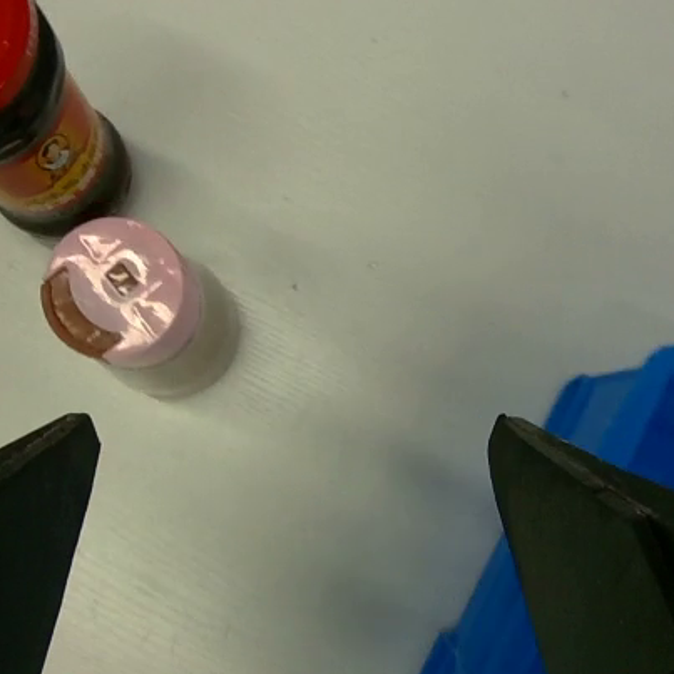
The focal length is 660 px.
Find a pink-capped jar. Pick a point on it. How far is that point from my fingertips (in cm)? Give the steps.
Where the fingertips would meet: at (288, 427), depth ≈ 14.9 cm
Pink-capped jar: at (124, 300), depth ≈ 20.9 cm
Ahead = object depth - fingertip depth = 20.9 - 14.9 = 6.0 cm
Right of the fingertips ≈ -5.2 cm
Down from the fingertips ≈ -3.2 cm
Straight-line distance = √(ahead² + right² + down²) = √(6.0² + (-5.2)² + (-3.2)²) = 8.6 cm
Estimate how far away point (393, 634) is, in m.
0.295
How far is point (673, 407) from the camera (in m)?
0.262
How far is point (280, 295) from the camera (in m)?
0.315
